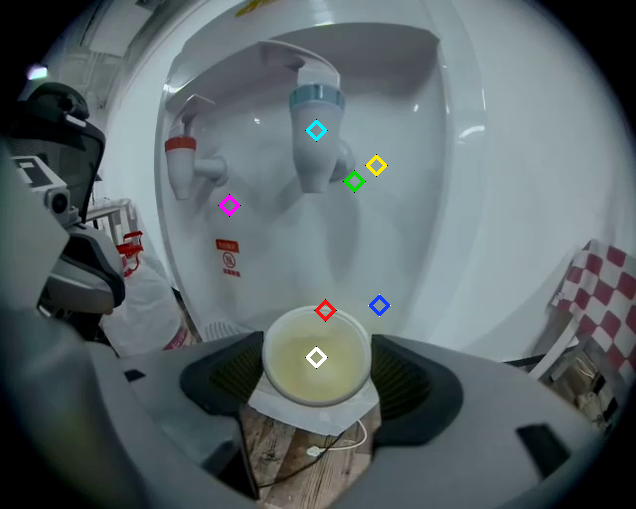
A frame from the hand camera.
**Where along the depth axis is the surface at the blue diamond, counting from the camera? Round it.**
4 inches.

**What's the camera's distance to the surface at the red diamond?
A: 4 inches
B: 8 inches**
A

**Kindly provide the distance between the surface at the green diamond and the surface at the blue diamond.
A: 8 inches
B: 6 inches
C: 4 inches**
C

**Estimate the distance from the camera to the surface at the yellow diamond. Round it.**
3 inches.

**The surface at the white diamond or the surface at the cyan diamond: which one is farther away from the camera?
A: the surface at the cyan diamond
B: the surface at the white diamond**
B

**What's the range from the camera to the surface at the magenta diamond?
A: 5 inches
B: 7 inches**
A

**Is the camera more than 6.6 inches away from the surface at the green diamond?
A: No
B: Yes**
A

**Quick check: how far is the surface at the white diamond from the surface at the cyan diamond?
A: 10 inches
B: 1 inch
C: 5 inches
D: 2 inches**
C

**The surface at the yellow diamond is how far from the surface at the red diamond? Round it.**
4 inches.

